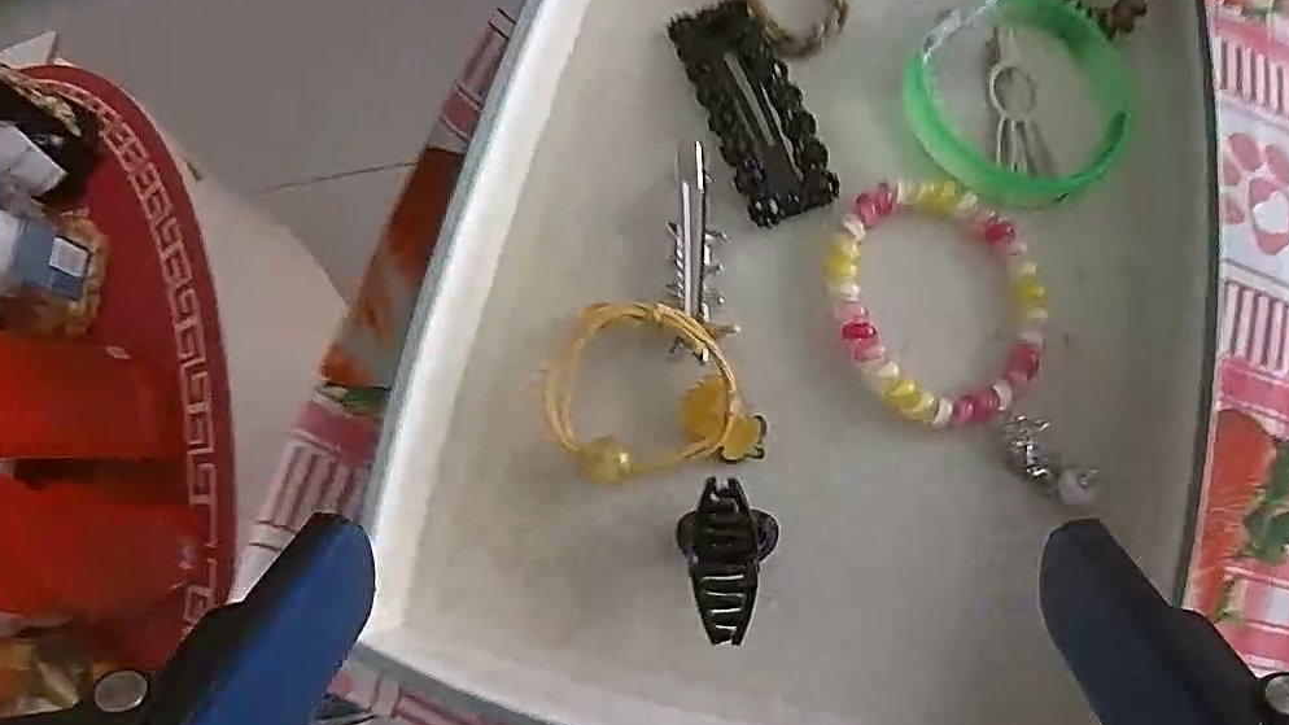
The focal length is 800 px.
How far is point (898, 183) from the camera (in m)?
0.23
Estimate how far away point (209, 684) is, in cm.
6.7
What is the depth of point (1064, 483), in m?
0.20
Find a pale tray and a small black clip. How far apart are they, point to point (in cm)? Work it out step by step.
Pale tray: pixel (892, 672), depth ~ 19.5 cm
Small black clip: pixel (720, 537), depth ~ 18.9 cm
Offset across the image ~ 6.3 cm
Depth offset = 19.5 - 18.9 = 0.6 cm
Total distance = sqrt(offset across the image**2 + depth offset**2) = sqrt(6.3**2 + 0.6**2) = 6.3 cm
